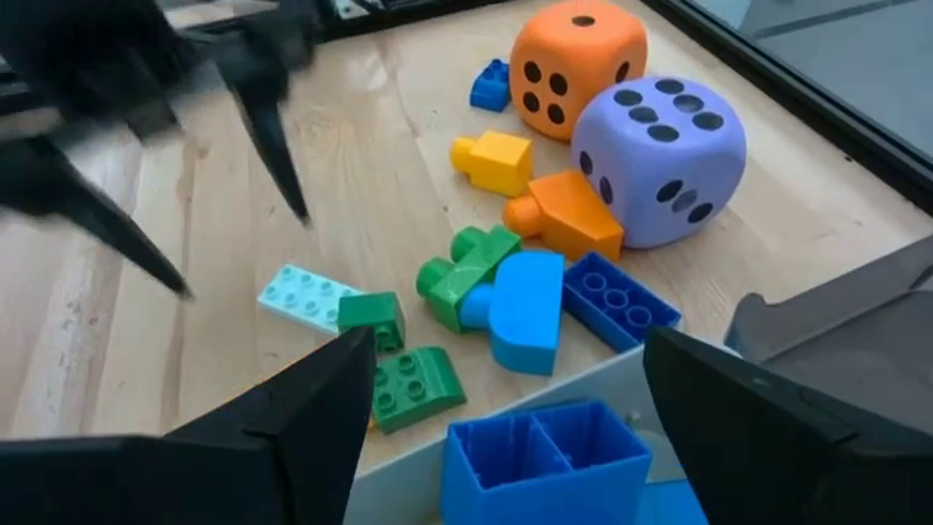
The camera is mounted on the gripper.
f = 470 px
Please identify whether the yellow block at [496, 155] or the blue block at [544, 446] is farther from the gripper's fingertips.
the yellow block
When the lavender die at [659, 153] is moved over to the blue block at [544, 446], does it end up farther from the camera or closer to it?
closer
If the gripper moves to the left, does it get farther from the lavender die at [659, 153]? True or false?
true
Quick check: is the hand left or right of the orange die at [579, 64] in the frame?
left
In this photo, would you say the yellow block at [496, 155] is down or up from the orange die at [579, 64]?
down
